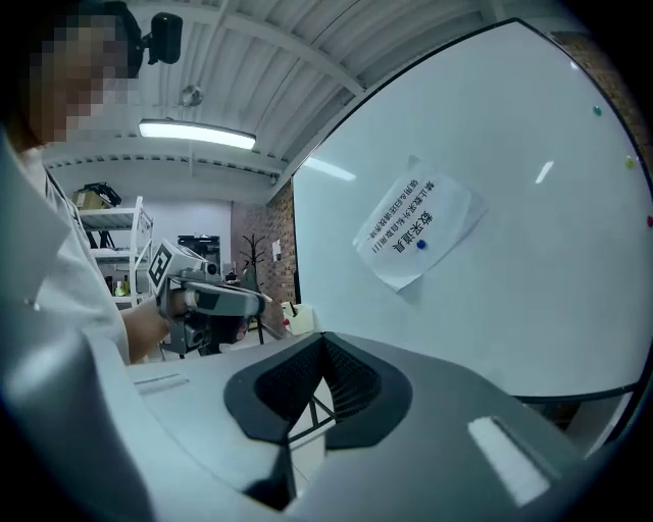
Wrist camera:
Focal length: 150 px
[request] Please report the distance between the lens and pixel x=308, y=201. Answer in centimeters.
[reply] Pixel x=308, y=201 lies at roughly 69 cm from the camera.
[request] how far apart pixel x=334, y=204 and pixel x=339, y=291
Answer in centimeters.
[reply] Measured in 3D, the distance from pixel x=334, y=204 to pixel x=339, y=291 is 32 cm.
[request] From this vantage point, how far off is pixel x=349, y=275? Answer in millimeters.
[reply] From the lens, pixel x=349, y=275 is about 490 mm away.
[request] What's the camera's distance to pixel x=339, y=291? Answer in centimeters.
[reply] The distance from the camera to pixel x=339, y=291 is 53 cm.
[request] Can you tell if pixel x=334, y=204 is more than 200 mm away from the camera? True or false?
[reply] true
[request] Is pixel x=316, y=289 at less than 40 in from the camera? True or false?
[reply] true
